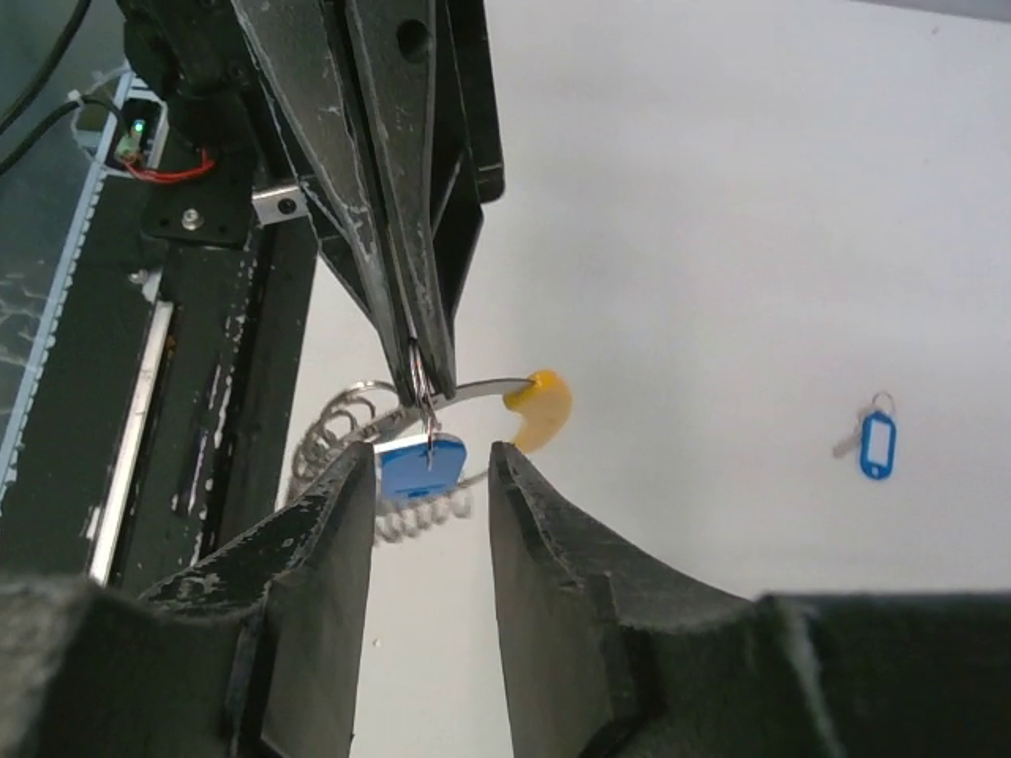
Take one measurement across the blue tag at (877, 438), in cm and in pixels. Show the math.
Real size ≈ 4.8 cm
Endpoints: (874, 479), (880, 413)
Size in the image = √((880 − 874)² + (479 − 413)²) = 66 px
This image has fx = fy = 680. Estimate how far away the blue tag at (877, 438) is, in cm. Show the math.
Depth = focal length × real size ÷ size in the image = 680 × 4.8 ÷ 66 = 49.5 cm
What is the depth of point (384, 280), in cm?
15.5
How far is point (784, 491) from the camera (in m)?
0.447
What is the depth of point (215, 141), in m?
0.472
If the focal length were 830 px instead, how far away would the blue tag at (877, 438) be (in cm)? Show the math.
Depth = focal length × real size ÷ size in the image = 830 × 4.8 ÷ 66 = 60.4 cm
